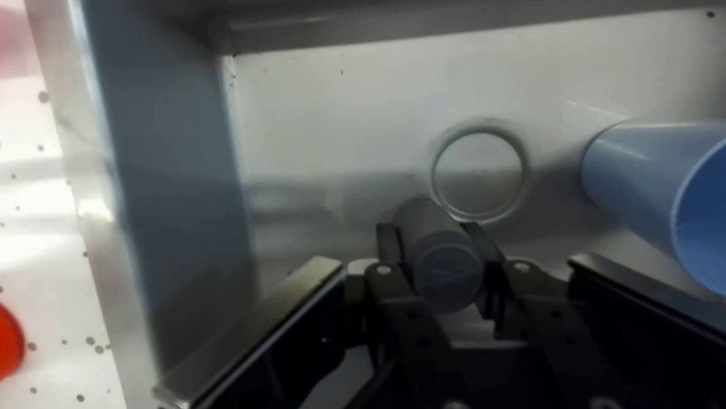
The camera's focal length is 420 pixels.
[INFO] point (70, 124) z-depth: 114 mm
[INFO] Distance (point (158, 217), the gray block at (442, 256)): 92 mm
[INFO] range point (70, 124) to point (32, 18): 27 mm
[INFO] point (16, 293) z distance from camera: 132 mm
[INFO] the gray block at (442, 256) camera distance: 132 mm
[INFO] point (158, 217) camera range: 135 mm
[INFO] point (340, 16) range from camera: 167 mm
